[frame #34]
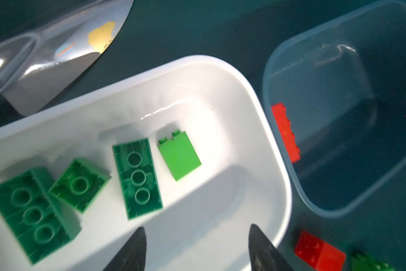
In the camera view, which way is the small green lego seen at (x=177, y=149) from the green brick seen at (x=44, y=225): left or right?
right
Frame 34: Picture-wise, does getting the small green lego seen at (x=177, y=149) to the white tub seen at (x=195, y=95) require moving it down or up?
up
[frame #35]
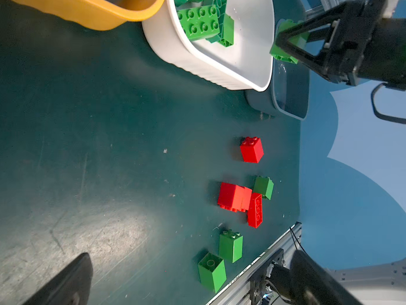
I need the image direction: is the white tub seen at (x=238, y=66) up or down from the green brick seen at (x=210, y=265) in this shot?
up
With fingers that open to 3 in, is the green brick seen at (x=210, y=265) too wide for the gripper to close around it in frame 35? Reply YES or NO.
NO
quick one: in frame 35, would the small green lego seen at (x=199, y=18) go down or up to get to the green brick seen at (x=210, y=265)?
down
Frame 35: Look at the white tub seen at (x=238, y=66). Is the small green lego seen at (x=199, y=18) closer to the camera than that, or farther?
closer
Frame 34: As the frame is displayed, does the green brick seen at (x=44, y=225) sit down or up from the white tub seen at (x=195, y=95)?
down
